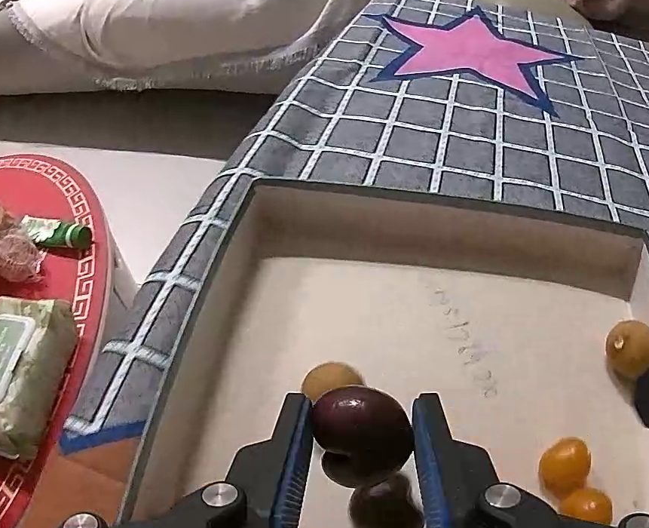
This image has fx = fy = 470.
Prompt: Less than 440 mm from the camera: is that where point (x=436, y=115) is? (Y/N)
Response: Y

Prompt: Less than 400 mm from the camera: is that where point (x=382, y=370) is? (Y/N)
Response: Y

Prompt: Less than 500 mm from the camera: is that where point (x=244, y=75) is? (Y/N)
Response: N

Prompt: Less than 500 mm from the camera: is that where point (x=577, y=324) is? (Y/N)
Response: Y

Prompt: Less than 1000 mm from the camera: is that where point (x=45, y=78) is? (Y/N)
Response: N

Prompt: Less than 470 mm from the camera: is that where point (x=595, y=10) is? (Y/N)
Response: N

